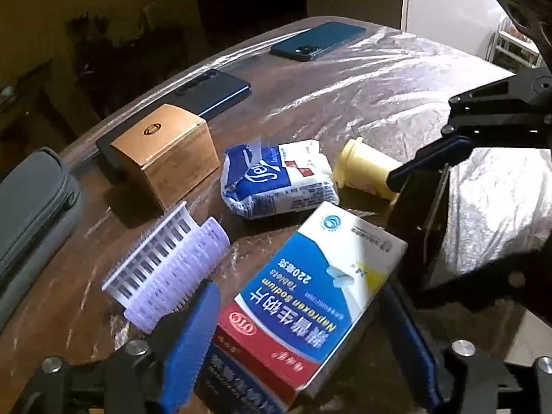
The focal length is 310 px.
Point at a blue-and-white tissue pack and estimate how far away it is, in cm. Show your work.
Position in the image: (263, 182)
Edge pixels: (221, 186), (330, 167)
Size in the image = sqrt((330 - 221)^2 + (186 - 167)^2) = 111 px
Physical size: about 6.3 cm
Depth = focal length * physical size / size in the image = 310 * 6.3 / 111 = 17.6 cm
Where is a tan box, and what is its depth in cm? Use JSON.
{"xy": [170, 152], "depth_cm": 17.8}
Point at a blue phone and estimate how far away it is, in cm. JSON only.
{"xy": [319, 40], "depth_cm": 35.4}
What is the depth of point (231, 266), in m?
0.17
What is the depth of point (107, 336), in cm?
14.4
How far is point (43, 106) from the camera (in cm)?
114.6
